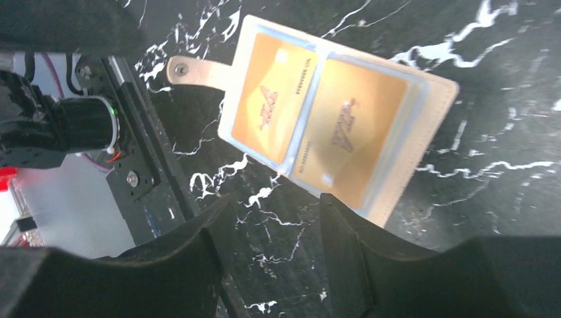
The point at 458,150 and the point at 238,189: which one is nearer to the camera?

point at 458,150

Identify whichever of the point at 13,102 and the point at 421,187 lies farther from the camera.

point at 13,102

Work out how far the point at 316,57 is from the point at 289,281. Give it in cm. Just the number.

18.5

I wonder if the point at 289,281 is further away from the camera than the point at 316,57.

yep

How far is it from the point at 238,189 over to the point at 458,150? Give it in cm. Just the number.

17.6

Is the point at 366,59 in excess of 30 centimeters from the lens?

nope

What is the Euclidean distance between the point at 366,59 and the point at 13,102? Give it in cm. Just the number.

30.0

